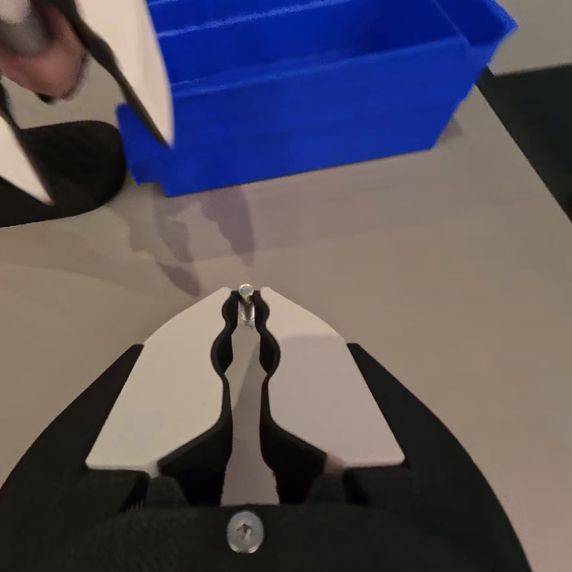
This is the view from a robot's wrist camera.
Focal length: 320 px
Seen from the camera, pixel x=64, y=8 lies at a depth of 12.0 cm.
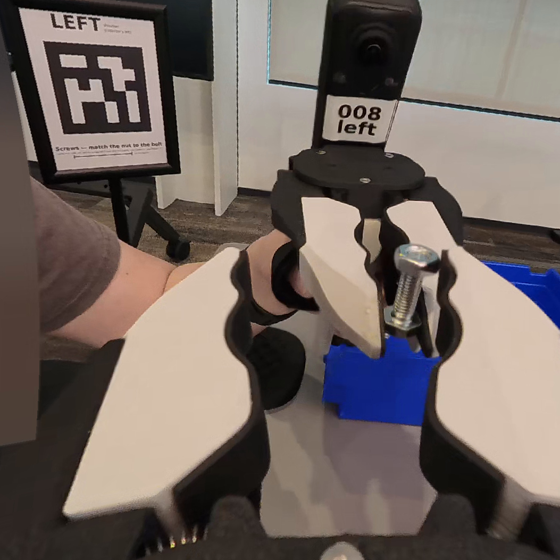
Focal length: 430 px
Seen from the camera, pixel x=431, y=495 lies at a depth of 36.6 cm.
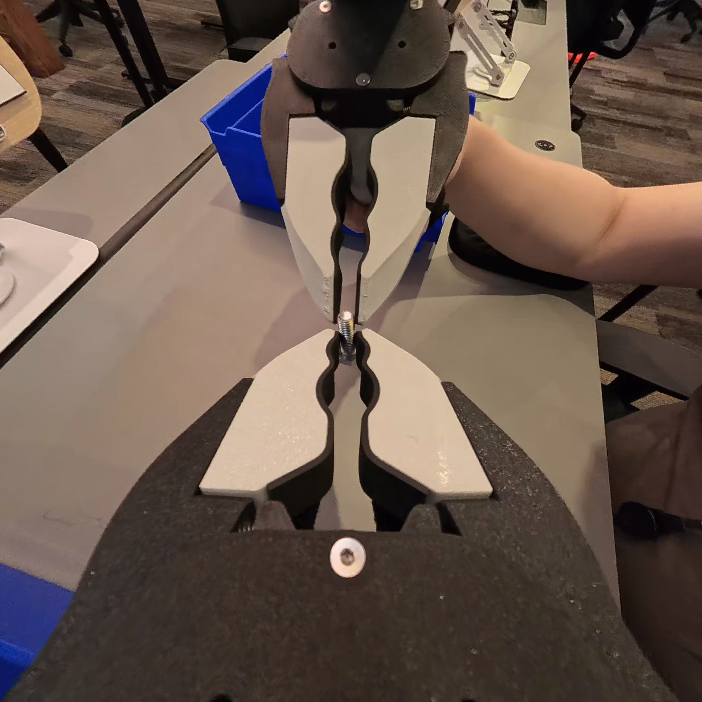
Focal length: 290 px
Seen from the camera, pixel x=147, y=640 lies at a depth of 4.0 cm.
